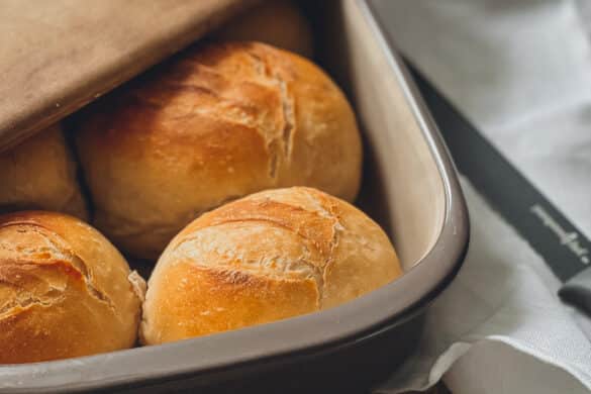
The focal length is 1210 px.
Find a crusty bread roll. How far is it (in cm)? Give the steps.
Location: (214, 139)
Edges: (85, 176), (348, 103)
Size in pixels = √((348 − 85)² + (176 − 103)²) = 273 px
True size ≈ 9.8 cm
Distance = focal length × true size ÷ size in pixels = 1210 × 9.8 ÷ 273 = 43.4 cm
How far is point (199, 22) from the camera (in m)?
0.449
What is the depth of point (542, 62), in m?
0.544
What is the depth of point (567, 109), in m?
0.521
